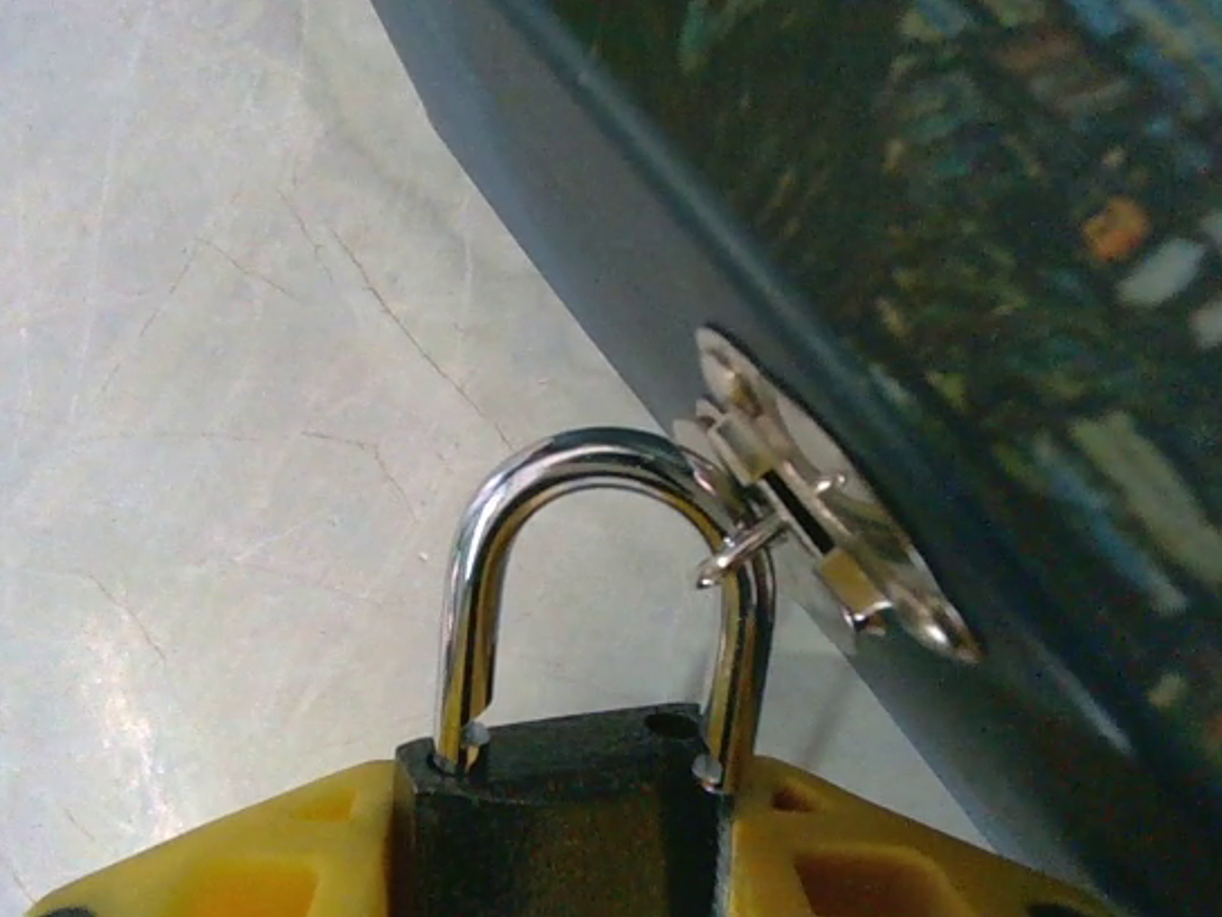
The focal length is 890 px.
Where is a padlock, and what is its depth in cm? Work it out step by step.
Position in the image: (558, 841)
Opposite edges: (438, 707), (744, 769)
Size in the image = √((744 - 438)² + (769 - 707)²) = 312 px
Real size ≈ 2.9 cm
Distance = focal length · real size / size in the image = 890 · 2.9 / 312 = 8.3 cm
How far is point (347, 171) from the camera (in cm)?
12.9
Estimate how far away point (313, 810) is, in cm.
8.0
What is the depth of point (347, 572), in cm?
12.1
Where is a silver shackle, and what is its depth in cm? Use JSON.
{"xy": [578, 459], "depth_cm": 7.0}
